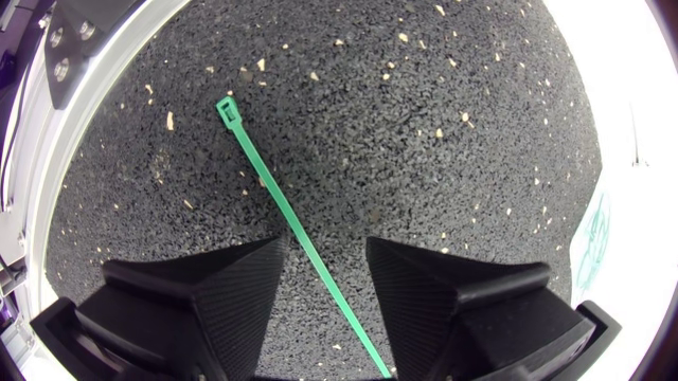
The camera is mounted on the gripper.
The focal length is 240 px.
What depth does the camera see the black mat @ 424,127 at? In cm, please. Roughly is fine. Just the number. 12
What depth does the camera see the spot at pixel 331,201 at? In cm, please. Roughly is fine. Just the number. 12
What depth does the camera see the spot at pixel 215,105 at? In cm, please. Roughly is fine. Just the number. 11
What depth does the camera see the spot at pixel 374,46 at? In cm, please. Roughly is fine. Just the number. 11
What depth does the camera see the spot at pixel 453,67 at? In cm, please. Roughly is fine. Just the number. 12
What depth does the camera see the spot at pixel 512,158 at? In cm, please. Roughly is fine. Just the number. 13
